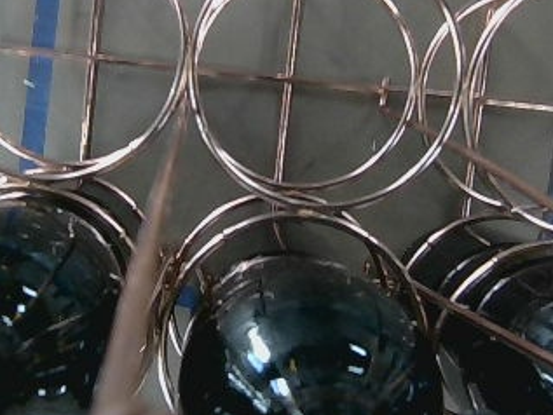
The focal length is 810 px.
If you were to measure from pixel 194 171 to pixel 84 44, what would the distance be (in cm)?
7.4

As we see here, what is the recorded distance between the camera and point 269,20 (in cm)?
35.2

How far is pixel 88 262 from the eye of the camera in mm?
213

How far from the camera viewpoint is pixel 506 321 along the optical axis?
232 millimetres

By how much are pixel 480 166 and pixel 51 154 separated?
0.627 feet

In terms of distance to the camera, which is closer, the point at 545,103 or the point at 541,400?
the point at 541,400

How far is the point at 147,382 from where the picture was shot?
36.5 cm

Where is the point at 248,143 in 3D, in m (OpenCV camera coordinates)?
(-0.013, -0.029, 0.360)

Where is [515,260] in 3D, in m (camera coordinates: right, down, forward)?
(0.074, 0.016, 0.251)

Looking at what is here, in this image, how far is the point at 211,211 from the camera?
363mm

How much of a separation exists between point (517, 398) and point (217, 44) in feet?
0.657

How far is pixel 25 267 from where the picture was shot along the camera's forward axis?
0.656 ft

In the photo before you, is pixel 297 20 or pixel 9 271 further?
pixel 297 20

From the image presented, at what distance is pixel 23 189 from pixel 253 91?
0.124 m

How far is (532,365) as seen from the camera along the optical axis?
0.718 ft

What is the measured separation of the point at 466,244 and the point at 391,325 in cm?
11.6

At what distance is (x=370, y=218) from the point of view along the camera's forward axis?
1.205 feet

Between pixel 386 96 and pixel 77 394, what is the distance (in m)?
0.209

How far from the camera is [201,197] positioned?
1.186 ft

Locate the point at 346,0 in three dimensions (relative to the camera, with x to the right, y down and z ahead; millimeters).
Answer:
(31, -92, 353)
